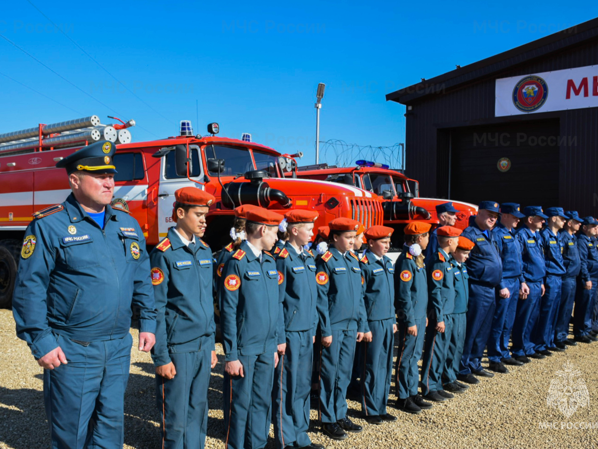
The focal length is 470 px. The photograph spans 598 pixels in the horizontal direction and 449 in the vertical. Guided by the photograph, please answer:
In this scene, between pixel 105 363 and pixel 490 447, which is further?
pixel 490 447

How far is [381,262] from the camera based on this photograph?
4.31m

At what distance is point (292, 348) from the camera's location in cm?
359

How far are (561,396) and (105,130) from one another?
7.22 m

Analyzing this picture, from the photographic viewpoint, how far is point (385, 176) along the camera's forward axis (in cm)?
953

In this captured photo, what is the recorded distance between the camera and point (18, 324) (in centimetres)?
225

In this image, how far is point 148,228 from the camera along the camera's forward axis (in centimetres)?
711

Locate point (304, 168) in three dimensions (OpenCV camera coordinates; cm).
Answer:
(13, -127, 1088)

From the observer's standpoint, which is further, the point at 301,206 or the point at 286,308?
the point at 301,206

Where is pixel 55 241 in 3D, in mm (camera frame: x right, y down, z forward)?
(-1213, 85, 2351)

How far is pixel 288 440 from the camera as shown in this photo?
11.5ft

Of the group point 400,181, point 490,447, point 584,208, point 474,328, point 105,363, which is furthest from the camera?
point 584,208

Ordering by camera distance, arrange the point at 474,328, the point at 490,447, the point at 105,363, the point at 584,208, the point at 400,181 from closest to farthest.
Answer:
the point at 105,363 → the point at 490,447 → the point at 474,328 → the point at 400,181 → the point at 584,208

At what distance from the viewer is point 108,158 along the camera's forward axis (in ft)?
8.49

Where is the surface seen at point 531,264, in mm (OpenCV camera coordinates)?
(3064, 533, 6283)

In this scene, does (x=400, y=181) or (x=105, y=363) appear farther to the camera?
(x=400, y=181)

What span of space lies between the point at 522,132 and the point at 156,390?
524 inches

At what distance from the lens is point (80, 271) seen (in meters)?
2.39

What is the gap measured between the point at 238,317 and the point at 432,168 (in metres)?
12.2

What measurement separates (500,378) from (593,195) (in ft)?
28.9

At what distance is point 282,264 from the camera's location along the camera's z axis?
367cm

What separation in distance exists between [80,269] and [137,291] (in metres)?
0.39

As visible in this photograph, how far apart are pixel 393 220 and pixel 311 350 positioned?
524 centimetres
